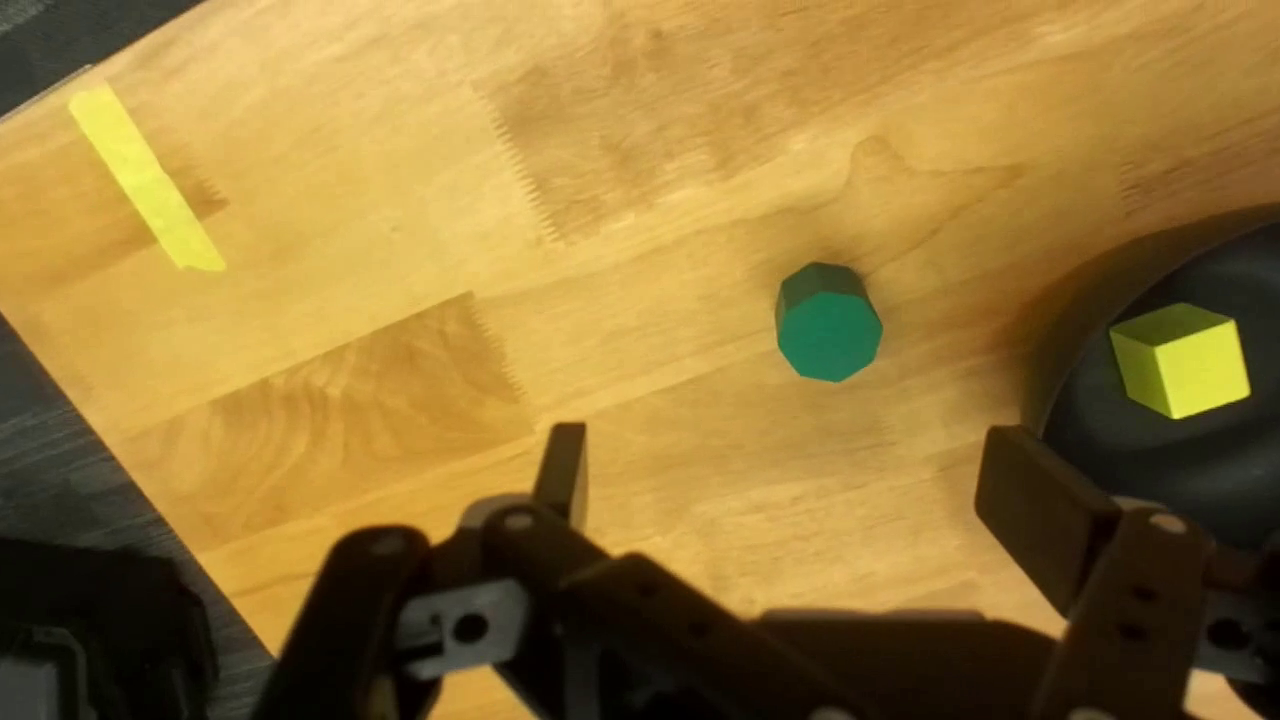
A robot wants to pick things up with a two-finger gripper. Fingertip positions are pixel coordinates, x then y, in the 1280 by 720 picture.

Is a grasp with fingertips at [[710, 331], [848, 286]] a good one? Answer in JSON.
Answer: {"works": false, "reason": "finger_hits_object"}

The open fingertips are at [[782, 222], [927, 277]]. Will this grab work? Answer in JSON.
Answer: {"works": false, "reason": "slips"}

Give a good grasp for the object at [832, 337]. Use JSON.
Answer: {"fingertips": [[752, 331], [893, 289]]}

